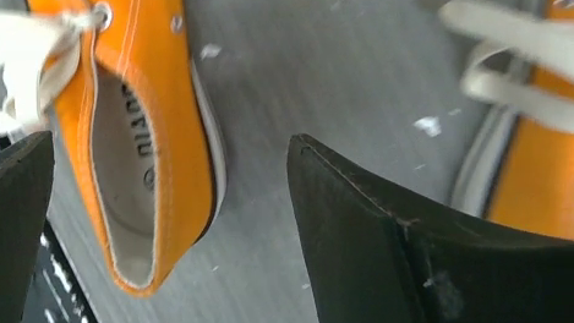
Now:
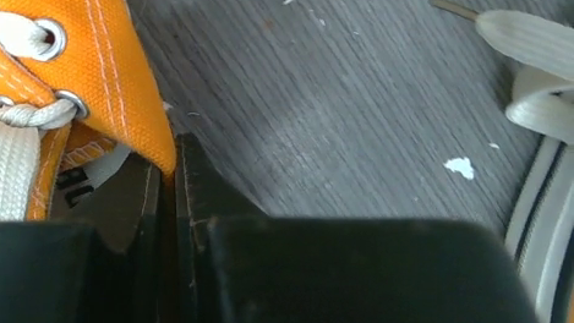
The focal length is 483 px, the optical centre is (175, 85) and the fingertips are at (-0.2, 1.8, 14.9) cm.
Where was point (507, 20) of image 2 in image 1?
[461, 5]
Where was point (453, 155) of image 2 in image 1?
[423, 116]
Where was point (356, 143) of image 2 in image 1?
[353, 97]
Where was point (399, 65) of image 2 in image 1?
[388, 43]
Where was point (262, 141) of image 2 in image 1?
[284, 84]
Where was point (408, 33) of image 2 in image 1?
[396, 20]
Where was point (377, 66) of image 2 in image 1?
[372, 42]
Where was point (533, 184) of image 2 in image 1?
[478, 142]
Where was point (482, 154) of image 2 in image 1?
[445, 117]
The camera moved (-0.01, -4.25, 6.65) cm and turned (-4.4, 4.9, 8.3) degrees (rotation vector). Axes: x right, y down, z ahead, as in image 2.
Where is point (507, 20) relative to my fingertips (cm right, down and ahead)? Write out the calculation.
In image 1: (461, 5)
Lens distortion: small
Without the rotation = (461, 5) rotated by (4.4, -4.9, -8.3) degrees = (396, -66)
Disparity in x = 396 - 507 = -111 px
Pixels from centre = 396 - 175 = 221 px
Depth = (focal length * move right - pixels from centre * move ahead) / disparity = (483 * (-0.01) - 221 * 6.65) / (-111) = (-4.83 - 1469.65) / (-111) = -1474.48 / (-111) = 13.3 cm
Right of the camera = (x - centre x) * depth / focal length = (507 - 175) * 13.3 / 483 = 9.1 cm
Down from the camera = (y - centre y) * depth / focal length = (20 - 85) * 13.3 / 483 = -1.8 cm
From the fingertips = (right, down, depth) - fingertips = (9.1, -1.8, 13.3) - (-0.2, 1.8, 14.9) = (9.3, -3.6, -1.6) cm
Between the fingers? no
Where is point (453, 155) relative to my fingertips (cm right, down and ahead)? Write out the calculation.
In image 1: (423, 116)
Lens distortion: small
Without the rotation = (423, 116) rotated by (4.4, -4.9, -8.3) degrees = (372, 47)
Disparity in y = 47 - 155 = -108 px
Pixels from centre = 47 - 85 = -38 px
Depth = (focal length * move down - pixels from centre * move ahead) / disparity = (483 * (-4.25) - (-38) * 6.65) / (-108) = (-2052.75 - (-252.7)) / (-108) = -1800.05 / (-108) = 16.7 cm
Right of the camera = (x - centre x) * depth / focal length = (453 - 175) * 16.7 / 483 = 9.6 cm
Down from the camera = (y - centre y) * depth / focal length = (155 - 85) * 16.7 / 483 = 2.4 cm
From the fingertips = (right, down, depth) - fingertips = (9.6, 2.4, 16.7) - (-0.2, 1.8, 14.9) = (9.8, 0.6, 1.8) cm
Between the fingers? no
